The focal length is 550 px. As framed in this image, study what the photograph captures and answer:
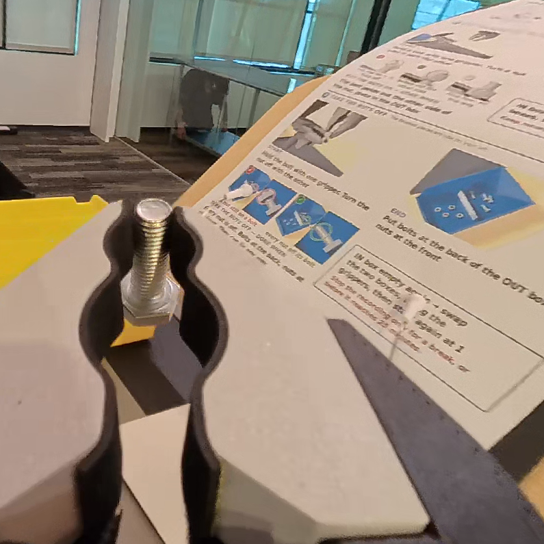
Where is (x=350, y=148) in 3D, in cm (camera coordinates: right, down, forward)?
(5.3, -9.4, 43.5)

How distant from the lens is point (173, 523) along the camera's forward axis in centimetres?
41.5

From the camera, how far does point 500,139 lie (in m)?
0.39

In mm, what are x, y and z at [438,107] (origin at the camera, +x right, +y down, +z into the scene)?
(112, -119, 428)

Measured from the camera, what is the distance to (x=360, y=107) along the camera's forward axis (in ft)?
1.50

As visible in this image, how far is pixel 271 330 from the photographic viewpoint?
3.72 inches

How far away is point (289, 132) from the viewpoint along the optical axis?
472mm

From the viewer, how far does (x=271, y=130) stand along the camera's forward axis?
0.48 metres

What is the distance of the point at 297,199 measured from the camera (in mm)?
427

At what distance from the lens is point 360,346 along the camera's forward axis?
0.10m

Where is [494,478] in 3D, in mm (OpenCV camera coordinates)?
(26, 26, 77)

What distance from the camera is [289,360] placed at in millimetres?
89
